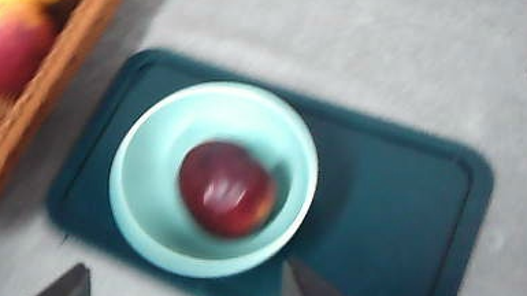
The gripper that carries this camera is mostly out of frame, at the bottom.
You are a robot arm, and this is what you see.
how far do I still have to push forward to be even with the red apple at (229, 191)
=> 218 millimetres.
quick check: the red apple at (229, 191) left or right of the tool tip
=> Right.
What side-to-side motion aligns the claw with the bowl at (241, 114)?
=> 37 millimetres right.
How much more must the gripper move forward for its fingers to be level with the bowl at (241, 114)?
=> 268 millimetres.
gripper to the dark teal rectangular tray at (386, 232): go left or go right?
=> Right.
What distance along the pointing axis separates the jaws from the dark teal rectangular tray at (386, 232)?
=> 234 millimetres.
